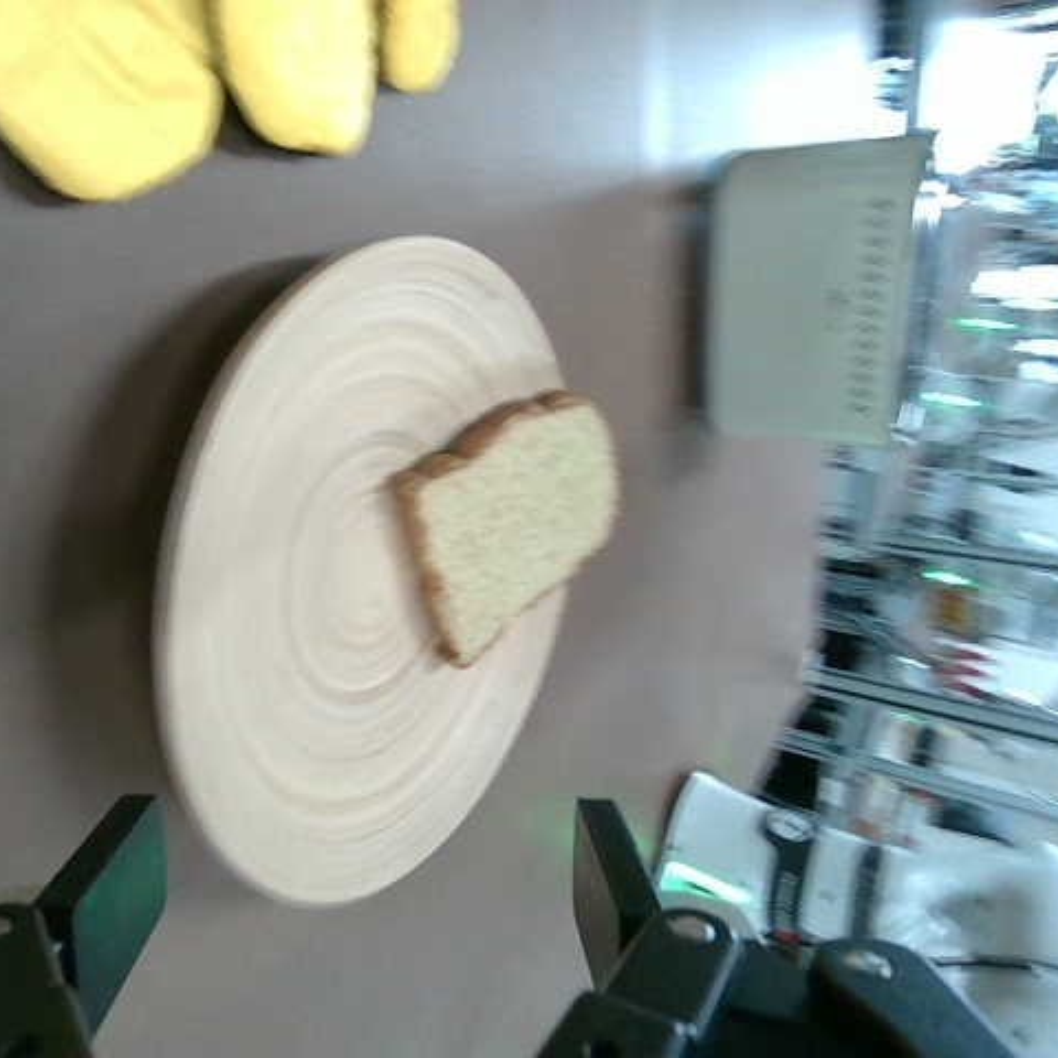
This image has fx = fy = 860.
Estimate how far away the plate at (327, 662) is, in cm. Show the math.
Physical span ≈ 28.4 cm
Edges: (359, 250), (359, 898)
Span in the image = 898 − 250 = 648 px
Distance = focal length × physical span / span in the image = 860 × 28.4 / 648 = 37.7 cm
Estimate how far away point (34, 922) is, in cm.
11.0
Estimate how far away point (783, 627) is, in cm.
128.0
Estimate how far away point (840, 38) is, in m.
1.048
